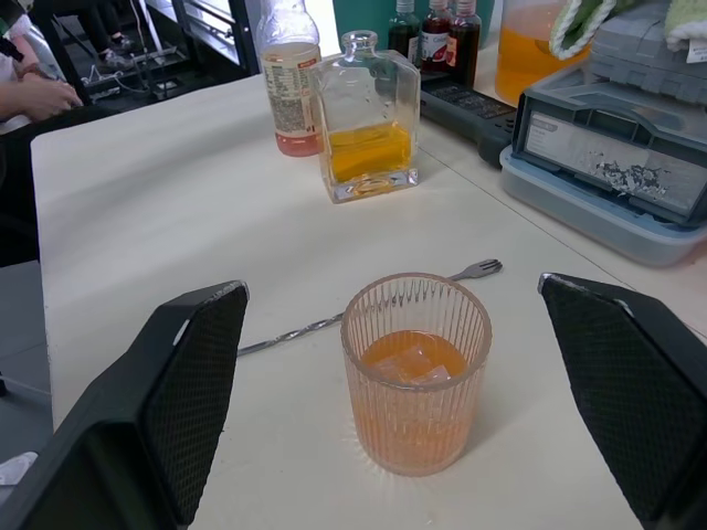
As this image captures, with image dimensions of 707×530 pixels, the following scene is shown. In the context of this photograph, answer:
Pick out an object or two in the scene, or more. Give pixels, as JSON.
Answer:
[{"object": "glass", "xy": [417, 370]}]

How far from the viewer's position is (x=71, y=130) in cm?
57.1

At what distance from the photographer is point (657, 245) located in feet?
1.035

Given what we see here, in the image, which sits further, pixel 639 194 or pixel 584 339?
pixel 639 194

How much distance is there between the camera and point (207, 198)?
0.436 m

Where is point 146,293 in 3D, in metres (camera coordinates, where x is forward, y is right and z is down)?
(0.345, -0.165, 0.025)

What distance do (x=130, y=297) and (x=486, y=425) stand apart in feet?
0.911

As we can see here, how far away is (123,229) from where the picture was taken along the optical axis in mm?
408

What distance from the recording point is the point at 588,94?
13.76 inches

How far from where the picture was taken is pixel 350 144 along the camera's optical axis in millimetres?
391

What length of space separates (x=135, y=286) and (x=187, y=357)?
321 mm

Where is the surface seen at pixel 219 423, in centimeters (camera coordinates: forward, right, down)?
(8.1, -2.5, 3.1)

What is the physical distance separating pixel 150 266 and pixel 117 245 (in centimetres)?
5.1

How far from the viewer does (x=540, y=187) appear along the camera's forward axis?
37.0cm

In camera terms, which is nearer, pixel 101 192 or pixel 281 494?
pixel 281 494

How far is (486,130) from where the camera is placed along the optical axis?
43.3 cm

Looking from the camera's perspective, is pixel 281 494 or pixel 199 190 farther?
pixel 199 190

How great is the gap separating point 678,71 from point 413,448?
0.326 metres
